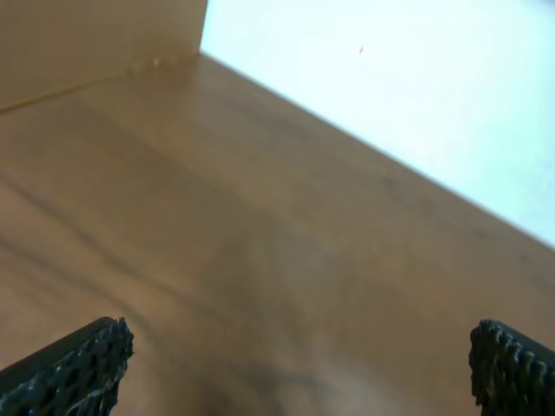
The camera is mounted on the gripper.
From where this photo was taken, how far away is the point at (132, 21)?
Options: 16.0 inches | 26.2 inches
26.2 inches

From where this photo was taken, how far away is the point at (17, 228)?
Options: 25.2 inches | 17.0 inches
17.0 inches

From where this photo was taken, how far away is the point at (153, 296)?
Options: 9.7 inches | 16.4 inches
16.4 inches

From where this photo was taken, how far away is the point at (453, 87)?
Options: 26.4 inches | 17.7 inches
26.4 inches

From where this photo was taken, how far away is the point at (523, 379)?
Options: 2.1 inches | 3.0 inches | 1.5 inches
3.0 inches

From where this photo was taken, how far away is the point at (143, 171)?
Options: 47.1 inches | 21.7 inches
21.7 inches

